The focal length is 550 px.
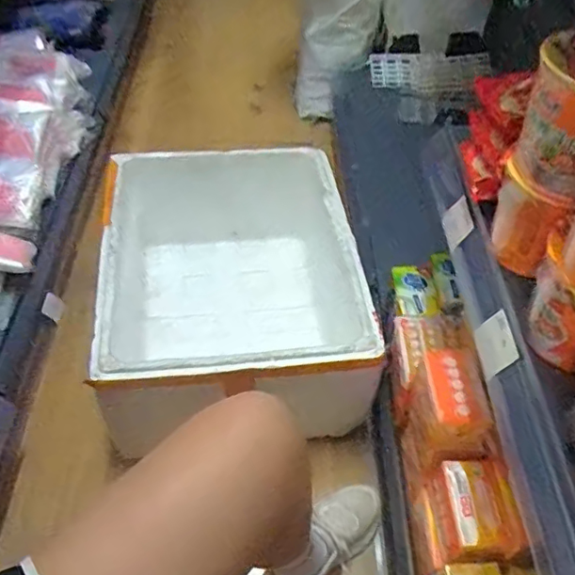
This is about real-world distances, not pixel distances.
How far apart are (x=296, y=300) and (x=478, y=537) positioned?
2.404 ft

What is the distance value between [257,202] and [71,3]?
931 mm

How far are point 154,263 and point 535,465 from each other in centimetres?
97.9

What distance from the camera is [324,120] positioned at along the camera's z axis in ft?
6.082

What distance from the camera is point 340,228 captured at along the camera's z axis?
3.583 ft

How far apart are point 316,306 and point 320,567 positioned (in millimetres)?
610

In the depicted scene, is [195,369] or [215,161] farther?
[215,161]

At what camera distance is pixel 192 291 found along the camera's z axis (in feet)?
4.135

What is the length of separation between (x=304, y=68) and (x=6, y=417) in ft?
4.434

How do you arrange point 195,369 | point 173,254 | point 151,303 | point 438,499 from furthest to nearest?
point 173,254
point 151,303
point 195,369
point 438,499

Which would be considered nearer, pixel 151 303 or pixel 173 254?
pixel 151 303

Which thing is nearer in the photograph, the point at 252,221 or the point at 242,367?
the point at 242,367

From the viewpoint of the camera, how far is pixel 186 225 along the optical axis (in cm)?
130.0

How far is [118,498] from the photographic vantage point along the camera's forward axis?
44.0 centimetres

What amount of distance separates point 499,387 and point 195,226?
88.9 cm

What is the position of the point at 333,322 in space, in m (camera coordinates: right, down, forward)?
(0.102, 0.080, 1.212)

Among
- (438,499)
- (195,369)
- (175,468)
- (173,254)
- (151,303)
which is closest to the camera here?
(175,468)

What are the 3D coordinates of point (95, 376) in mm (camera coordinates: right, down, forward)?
(-277, 131, 798)

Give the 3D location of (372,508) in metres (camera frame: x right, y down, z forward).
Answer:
(0.142, 0.367, 0.866)

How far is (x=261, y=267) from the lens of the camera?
4.315 feet

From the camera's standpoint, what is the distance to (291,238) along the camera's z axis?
4.383ft

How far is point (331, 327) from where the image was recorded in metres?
1.212

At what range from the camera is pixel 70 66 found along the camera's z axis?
1.438 m
